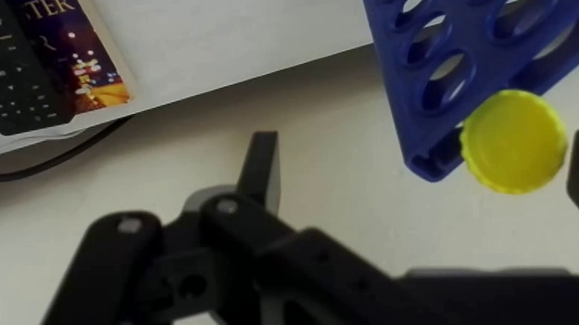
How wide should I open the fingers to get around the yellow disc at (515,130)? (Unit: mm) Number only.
30
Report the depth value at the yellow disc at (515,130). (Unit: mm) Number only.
165
